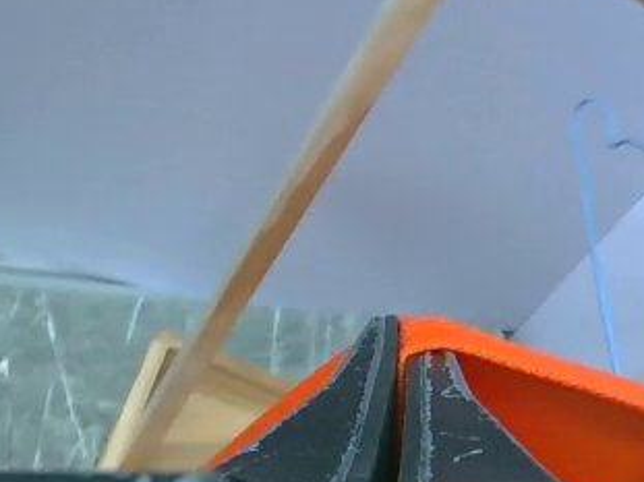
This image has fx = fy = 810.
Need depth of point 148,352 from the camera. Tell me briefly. The picture puts point 148,352 at a depth of 74.4 cm.
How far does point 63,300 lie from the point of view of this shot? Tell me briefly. Point 63,300 sits 80.3 cm from the camera.
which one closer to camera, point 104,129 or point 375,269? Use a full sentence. Of point 104,129 and point 375,269, nearest the camera position is point 104,129.
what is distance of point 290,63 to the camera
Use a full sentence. From the viewpoint of this photo, point 290,63 is 70.7 cm away.
